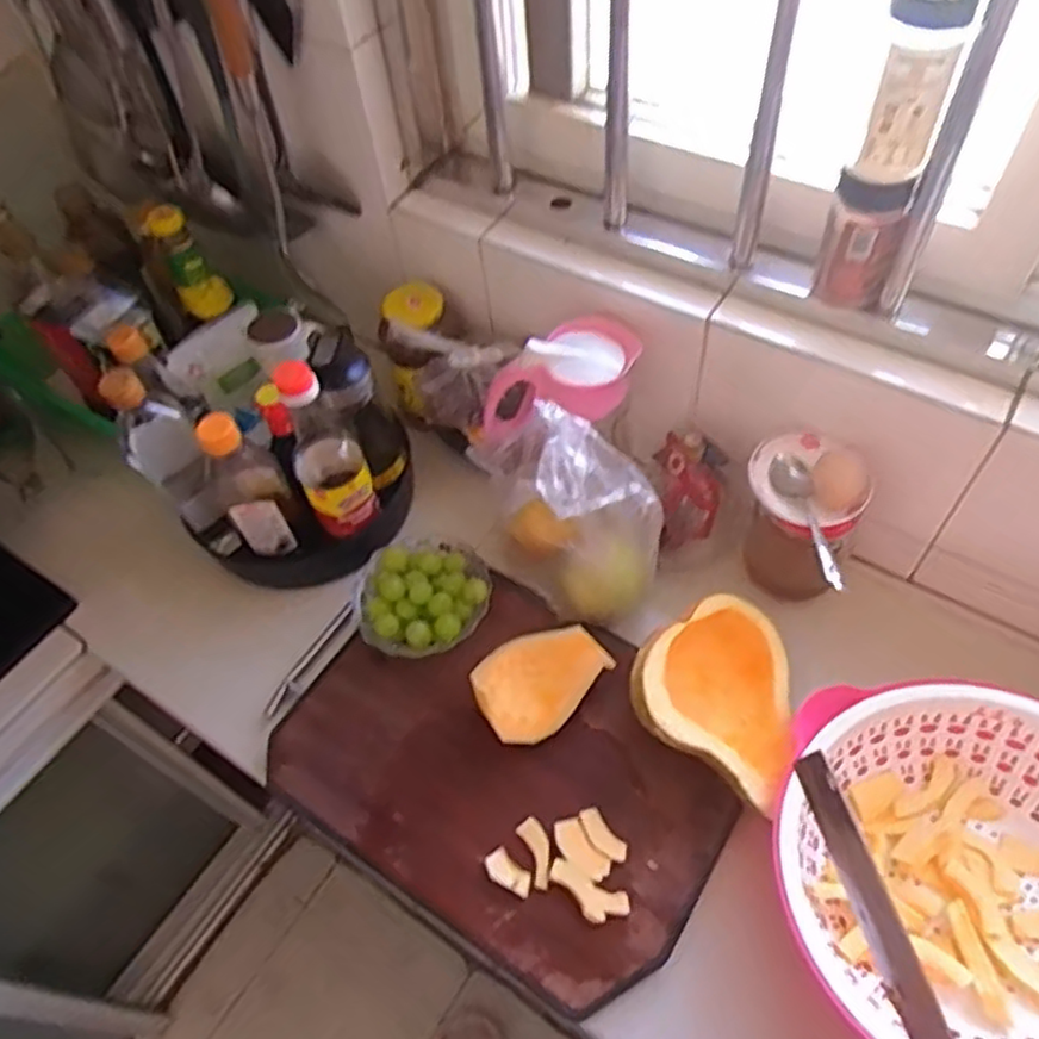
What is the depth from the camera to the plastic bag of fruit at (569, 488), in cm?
73.5
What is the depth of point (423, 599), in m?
0.756
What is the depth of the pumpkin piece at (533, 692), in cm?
73.4
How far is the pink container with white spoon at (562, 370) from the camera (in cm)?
78.2
